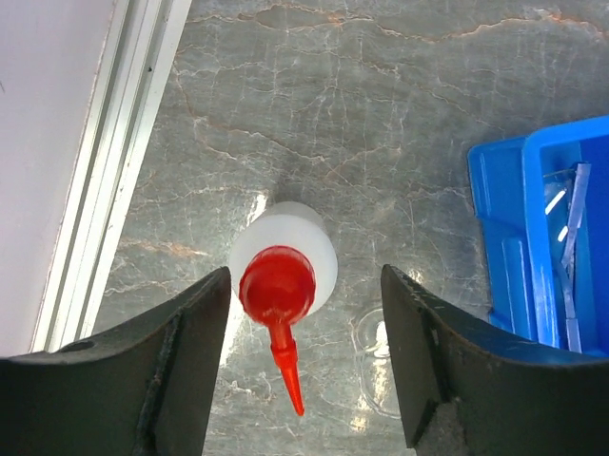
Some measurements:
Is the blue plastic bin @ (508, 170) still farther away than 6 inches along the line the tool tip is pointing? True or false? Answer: False.
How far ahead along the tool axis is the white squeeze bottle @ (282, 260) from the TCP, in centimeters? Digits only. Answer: 1.0
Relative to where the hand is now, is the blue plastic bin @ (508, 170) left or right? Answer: right
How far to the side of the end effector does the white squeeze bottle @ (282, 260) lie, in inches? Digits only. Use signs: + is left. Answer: +0.4
